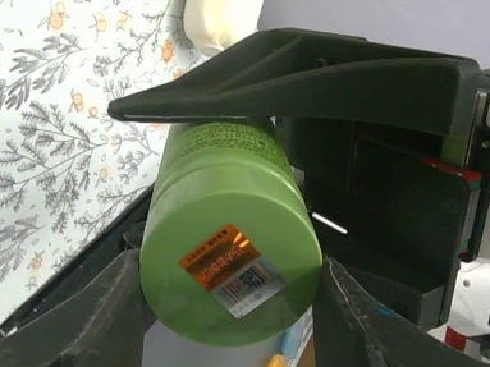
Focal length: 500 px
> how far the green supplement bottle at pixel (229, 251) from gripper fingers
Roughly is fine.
2 cm
